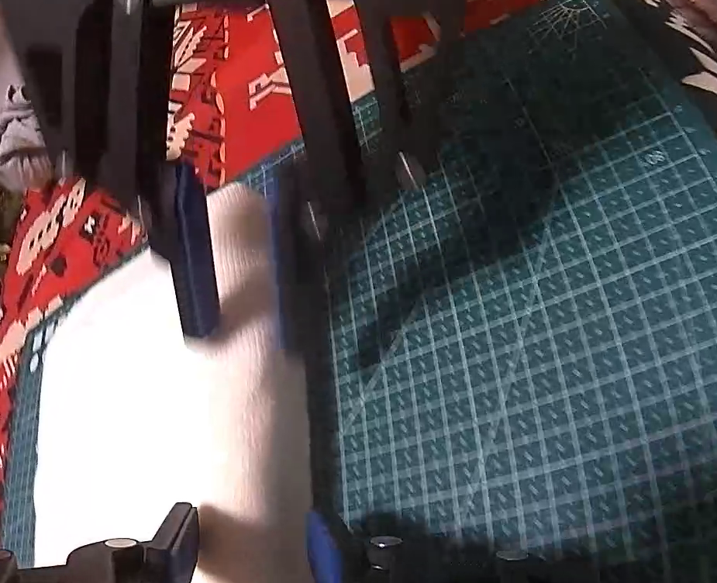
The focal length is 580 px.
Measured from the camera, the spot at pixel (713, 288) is 5.6 in away.
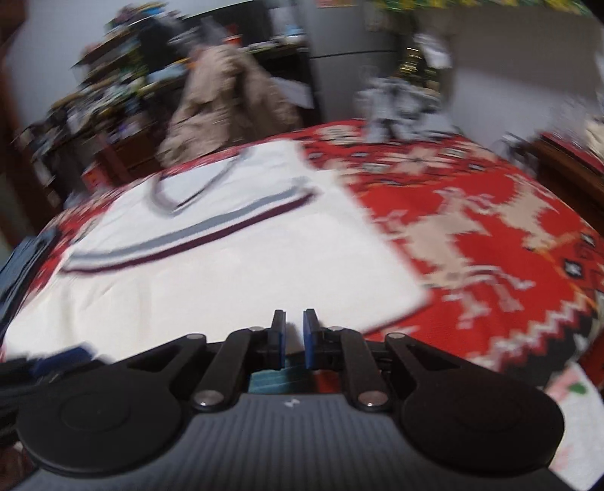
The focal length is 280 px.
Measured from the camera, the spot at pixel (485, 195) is 9.6 in away.
